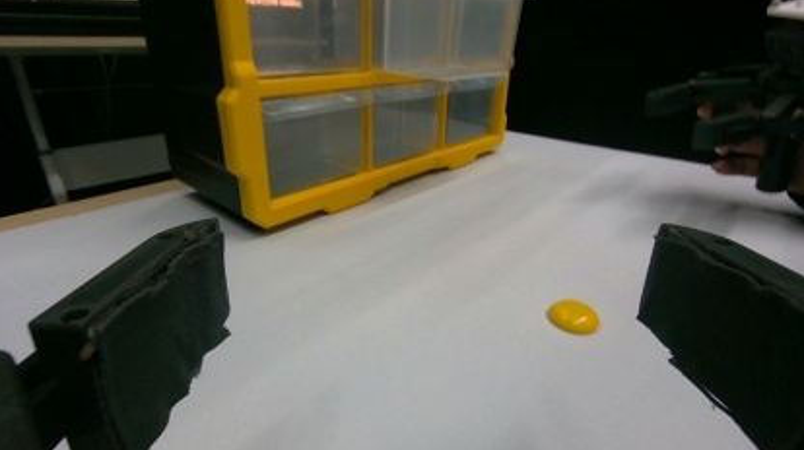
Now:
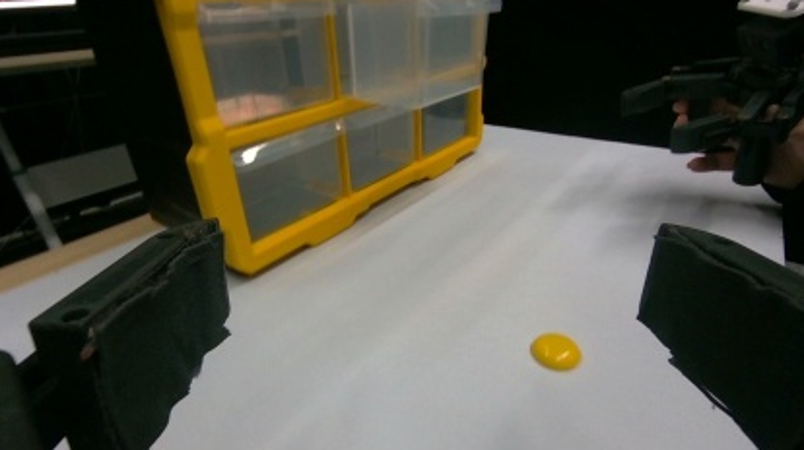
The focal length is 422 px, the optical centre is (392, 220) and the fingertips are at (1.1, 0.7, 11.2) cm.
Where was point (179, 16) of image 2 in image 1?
out of view
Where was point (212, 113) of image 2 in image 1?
[247, 57]
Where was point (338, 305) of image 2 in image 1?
[351, 263]
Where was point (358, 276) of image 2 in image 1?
[372, 241]
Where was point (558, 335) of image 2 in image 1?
[577, 302]
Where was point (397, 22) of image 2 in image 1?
out of view
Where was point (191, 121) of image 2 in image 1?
[226, 61]
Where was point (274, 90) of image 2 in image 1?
[306, 58]
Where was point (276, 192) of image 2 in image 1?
[296, 165]
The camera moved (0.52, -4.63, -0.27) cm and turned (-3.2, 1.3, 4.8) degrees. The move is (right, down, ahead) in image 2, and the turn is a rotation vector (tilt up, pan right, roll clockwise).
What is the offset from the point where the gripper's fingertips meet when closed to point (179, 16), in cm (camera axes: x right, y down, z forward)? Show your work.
In image 1: out of view, so can't triangulate
Depth by eye ≈ 25.5 cm
Right of the camera ≈ -13.0 cm
Down from the camera ≈ -12.5 cm
Offset = (right, down, depth) − fingertips = (-13.0, -12.5, 25.5) − (1.1, 0.7, 11.2) = (-14.1, -13.2, 14.3) cm
Between the fingers? no
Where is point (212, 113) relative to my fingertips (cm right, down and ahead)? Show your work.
In image 1: (247, 57)
Lens distortion: small
Corrected for the turn = (247, 57) rotated by (3.2, -1.3, -4.8) degrees = (218, 41)
Shift in y = 41 − 113 = -72 px
Pixels from centre = 41 − 220 = -179 px
Depth = (focal length × move down − pixels from centre × move ahead) / shift = (422 × (-4.63) − (-179) × (-0.27)) / (-72) = (-1953.86 − 48.33) / (-72) = -2002.19 / (-72) = 27.8 cm
Right of the camera = (x − centre x) × depth / focal length = (212 − 392) × 27.8 / 422 = -11.9 cm
Down from the camera = (y − centre y) × depth / focal length = (113 − 220) × 27.8 / 422 = -7.0 cm
Offset = (right, down, depth) − fingertips = (-11.9, -7.0, 27.8) − (1.1, 0.7, 11.2) = (-13.0, -7.7, 16.6) cm
Between the fingers? no
